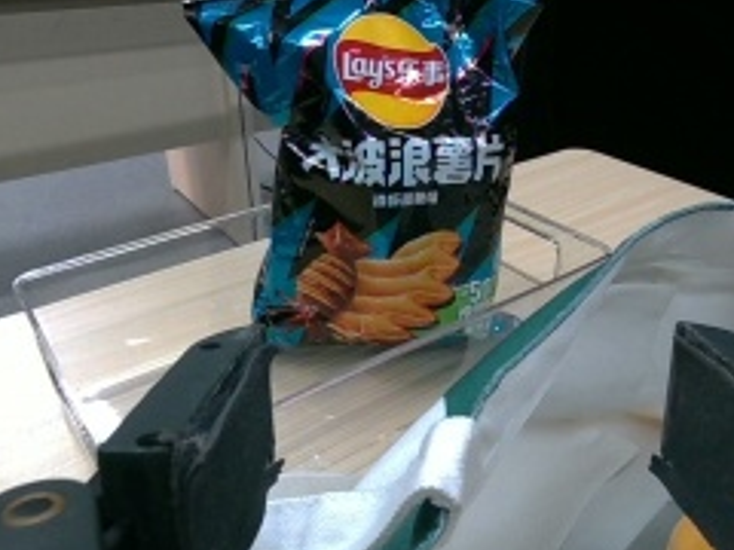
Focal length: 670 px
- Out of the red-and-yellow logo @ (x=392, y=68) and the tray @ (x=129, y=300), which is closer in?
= red-and-yellow logo
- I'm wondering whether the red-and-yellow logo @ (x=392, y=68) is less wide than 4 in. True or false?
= true
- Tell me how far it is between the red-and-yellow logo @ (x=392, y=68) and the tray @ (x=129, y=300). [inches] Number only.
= 9.3
